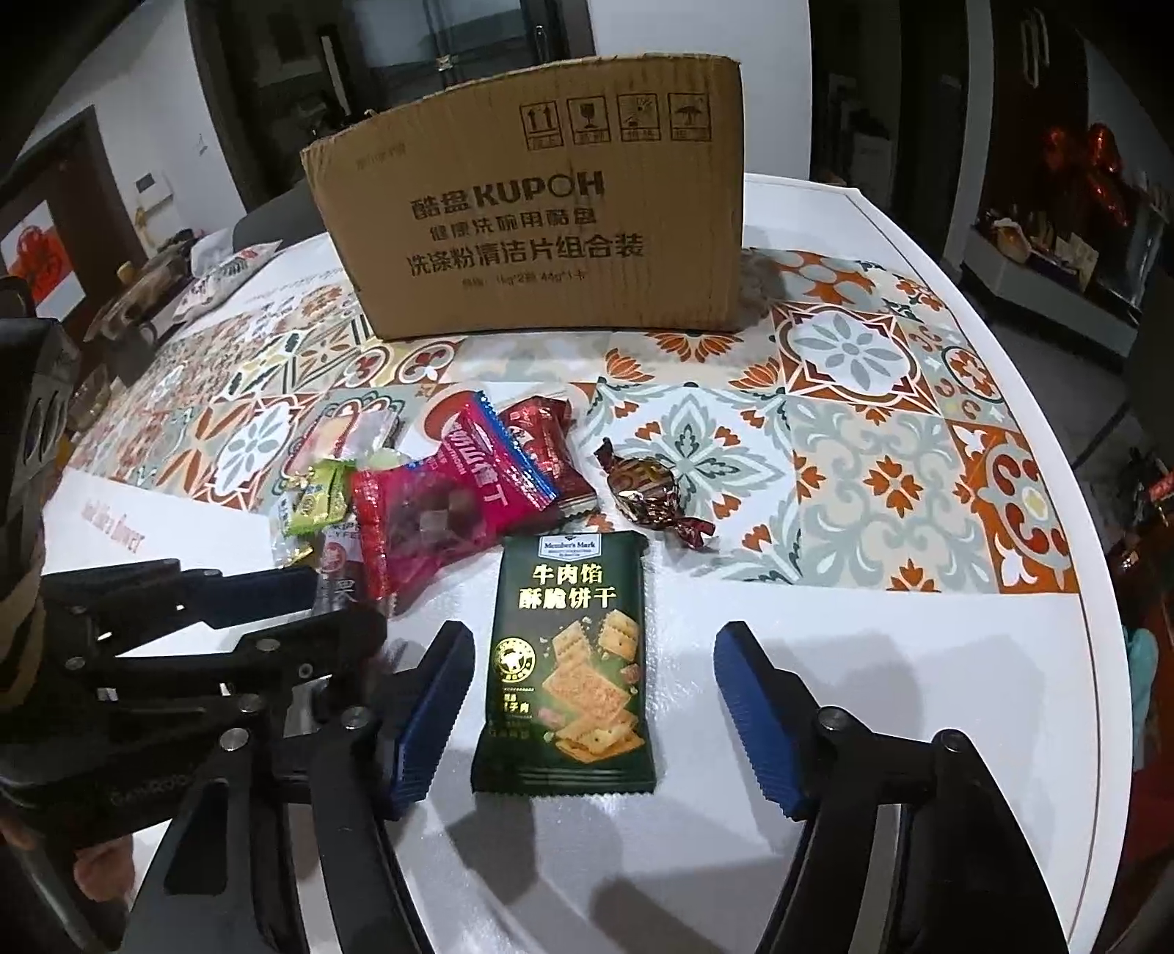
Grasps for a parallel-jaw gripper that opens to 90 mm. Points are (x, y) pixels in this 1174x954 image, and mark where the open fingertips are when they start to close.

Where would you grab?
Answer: [[471, 619], [680, 627]]

